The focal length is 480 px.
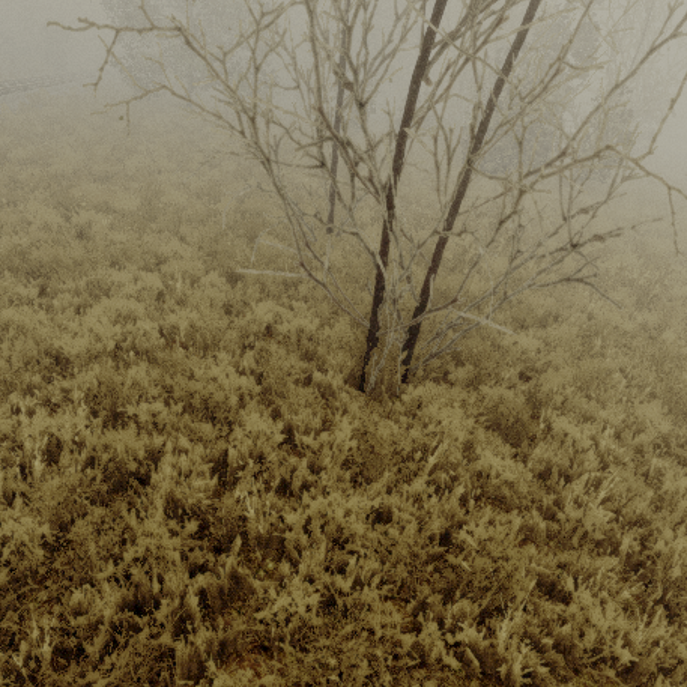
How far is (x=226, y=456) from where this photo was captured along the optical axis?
4627 mm

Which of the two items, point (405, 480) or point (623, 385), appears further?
point (623, 385)

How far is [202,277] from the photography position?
24.0 ft

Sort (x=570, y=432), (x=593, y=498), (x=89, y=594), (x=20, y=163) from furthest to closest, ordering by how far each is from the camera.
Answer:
(x=20, y=163) > (x=570, y=432) > (x=593, y=498) > (x=89, y=594)

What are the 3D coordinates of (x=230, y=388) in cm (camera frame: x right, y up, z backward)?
(-122, -50, -511)

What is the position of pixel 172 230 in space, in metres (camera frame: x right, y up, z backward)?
(-3.51, 2.26, -9.85)

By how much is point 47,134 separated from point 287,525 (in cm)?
1859

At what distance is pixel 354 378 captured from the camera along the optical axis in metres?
6.00

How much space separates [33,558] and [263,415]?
2.28 meters

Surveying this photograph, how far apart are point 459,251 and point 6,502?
8.35 metres

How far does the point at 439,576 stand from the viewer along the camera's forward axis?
3.74 m

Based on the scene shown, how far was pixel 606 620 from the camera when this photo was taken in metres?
3.13

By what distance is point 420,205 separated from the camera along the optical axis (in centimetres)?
1390

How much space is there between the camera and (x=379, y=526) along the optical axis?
3.65 m

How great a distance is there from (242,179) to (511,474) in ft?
39.9

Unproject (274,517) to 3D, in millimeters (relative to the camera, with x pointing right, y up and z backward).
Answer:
(-543, -1363, -3640)

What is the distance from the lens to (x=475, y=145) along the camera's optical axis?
17.4ft

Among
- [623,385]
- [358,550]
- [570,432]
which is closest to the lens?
[358,550]

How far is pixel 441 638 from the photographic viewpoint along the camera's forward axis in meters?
3.00

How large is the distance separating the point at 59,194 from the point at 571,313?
33.2ft

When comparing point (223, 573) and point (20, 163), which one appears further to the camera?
point (20, 163)

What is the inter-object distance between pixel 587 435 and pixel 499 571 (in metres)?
2.38

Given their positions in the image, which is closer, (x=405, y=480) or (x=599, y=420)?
(x=405, y=480)
